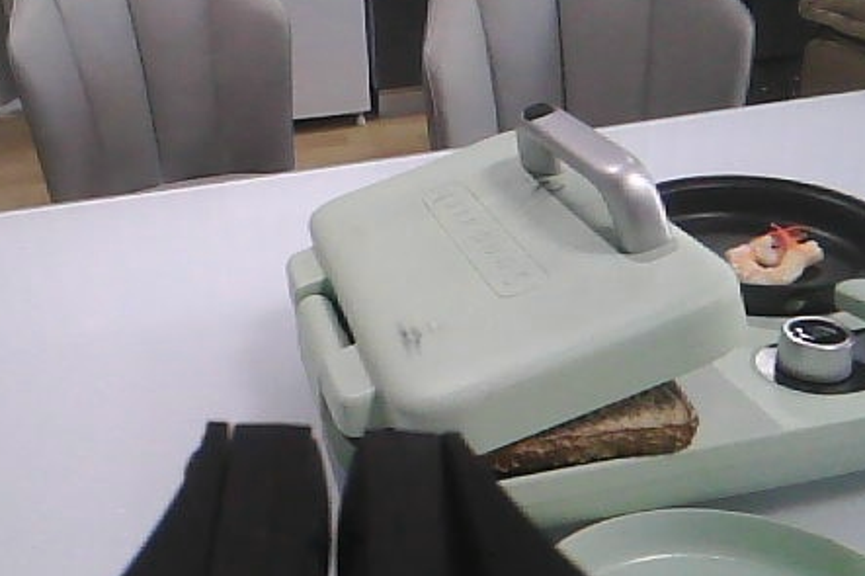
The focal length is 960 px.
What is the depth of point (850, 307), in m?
0.473
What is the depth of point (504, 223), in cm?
50.9
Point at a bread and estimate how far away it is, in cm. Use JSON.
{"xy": [649, 422], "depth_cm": 42.0}
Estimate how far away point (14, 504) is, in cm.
52.4
